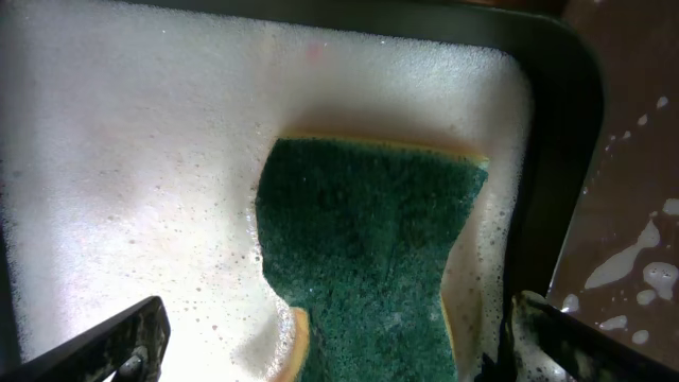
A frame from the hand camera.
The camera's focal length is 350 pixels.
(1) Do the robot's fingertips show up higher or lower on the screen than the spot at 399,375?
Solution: higher
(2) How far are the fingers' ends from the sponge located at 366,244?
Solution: roughly 0.028 m
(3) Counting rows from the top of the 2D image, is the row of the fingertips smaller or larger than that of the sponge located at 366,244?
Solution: larger
